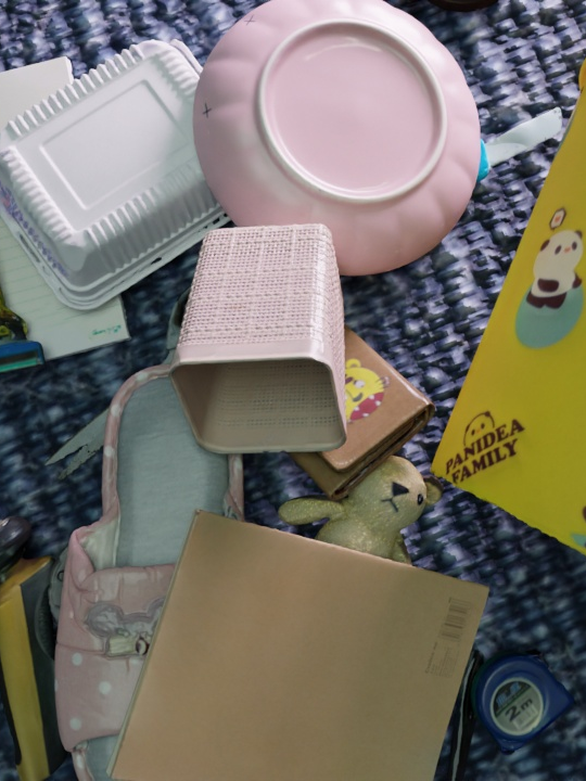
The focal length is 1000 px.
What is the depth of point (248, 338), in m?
0.541
